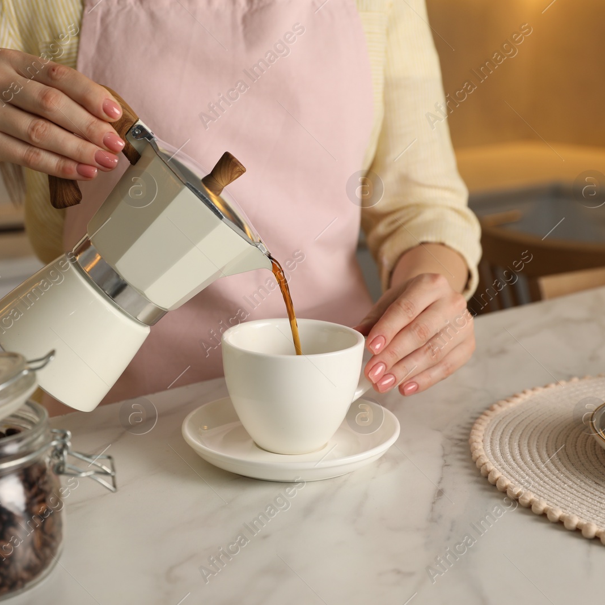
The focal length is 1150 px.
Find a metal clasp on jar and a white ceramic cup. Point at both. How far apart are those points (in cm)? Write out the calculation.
Metal clasp on jar: pixel (76, 471), depth ≈ 66.6 cm
White ceramic cup: pixel (293, 381), depth ≈ 75.6 cm
Difference in the image plane ≈ 13.8 cm
Depth difference = 75.6 − 66.6 = 9.0 cm
Straight-line distance = √(difference in the image plane² + depth difference²) = √(13.8² + 9.0²) = 16.5 cm
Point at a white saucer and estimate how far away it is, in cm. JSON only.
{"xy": [272, 466], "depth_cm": 75.0}
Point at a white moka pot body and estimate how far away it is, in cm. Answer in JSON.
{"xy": [140, 258], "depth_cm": 73.4}
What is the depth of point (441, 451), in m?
0.811
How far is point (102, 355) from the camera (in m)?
0.757
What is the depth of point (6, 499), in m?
0.631
